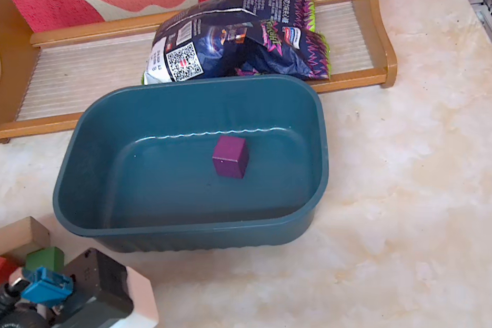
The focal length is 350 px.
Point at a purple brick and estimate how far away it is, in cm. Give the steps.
Position in the image: (230, 158)
Endpoints: (227, 176), (233, 136)
Span in the image = sqrt((233 - 227)**2 + (176 - 136)**2) = 40 px
Actual span ~ 4.0 cm
Depth = focal length * actual span / span in the image = 350 * 4.0 / 40 = 35.0 cm
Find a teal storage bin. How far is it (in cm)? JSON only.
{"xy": [142, 195], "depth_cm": 38.4}
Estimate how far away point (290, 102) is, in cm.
37.3
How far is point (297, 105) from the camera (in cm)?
37.1
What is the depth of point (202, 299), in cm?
32.2
